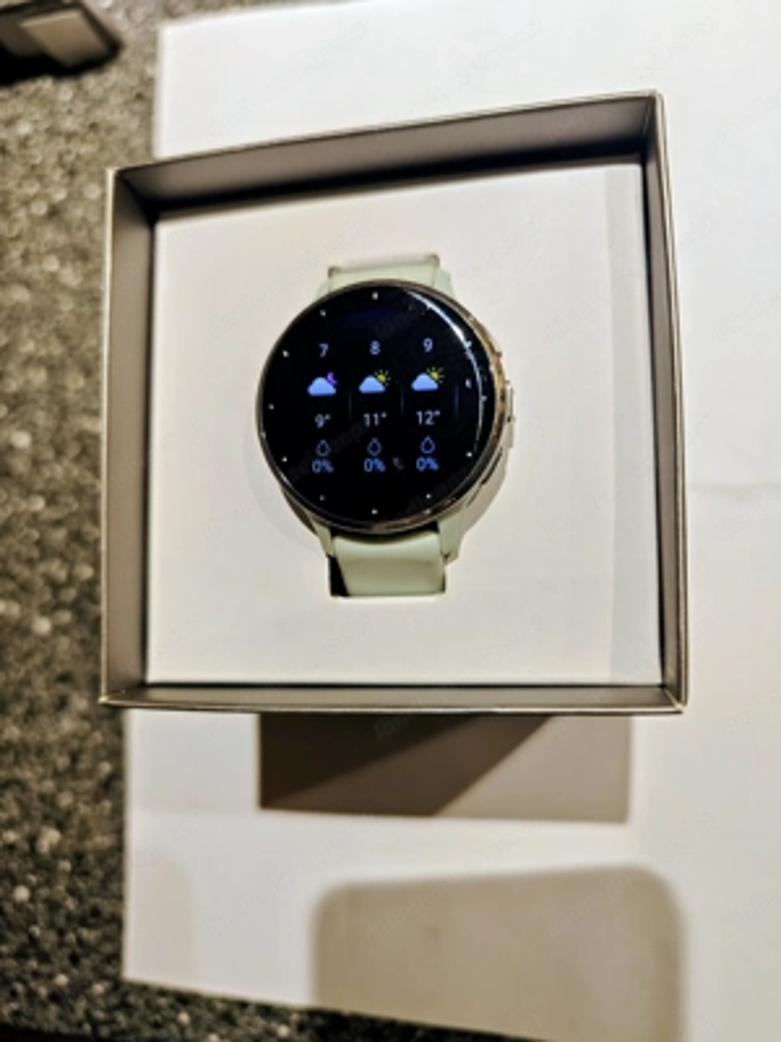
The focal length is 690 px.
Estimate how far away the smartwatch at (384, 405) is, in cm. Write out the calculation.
Endpoints: (386, 261), (384, 596)
True size ~ 6.4 cm
Apparent size = sqrt((386 - 384)**2 + (596 - 261)**2) = 335 px
Depth = focal length * true size / apparent size = 690 * 6.4 / 335 = 13.2 cm
